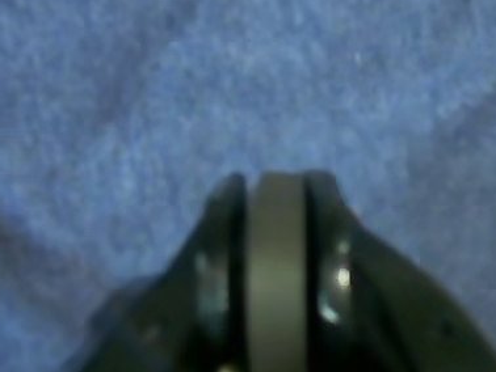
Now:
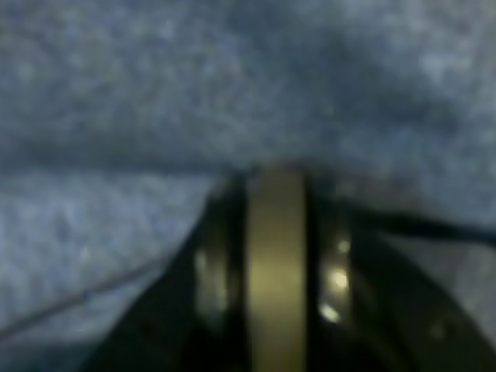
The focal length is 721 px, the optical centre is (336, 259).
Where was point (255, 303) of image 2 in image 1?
moved
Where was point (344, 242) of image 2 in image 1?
on the gripper
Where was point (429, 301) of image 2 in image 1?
on the gripper
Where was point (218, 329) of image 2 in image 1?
on the gripper
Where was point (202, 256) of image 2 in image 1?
on the gripper
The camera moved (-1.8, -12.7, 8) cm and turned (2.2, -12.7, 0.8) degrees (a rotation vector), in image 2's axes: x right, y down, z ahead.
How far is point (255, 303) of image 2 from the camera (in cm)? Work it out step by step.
Same point in image 1: it moved, so can't triangulate
Estimated depth ≈ 9.1 cm
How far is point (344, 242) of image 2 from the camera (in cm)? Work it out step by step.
Same point in image 1: it moves with the camera, so can't triangulate
Estimated depth ≈ 9.5 cm
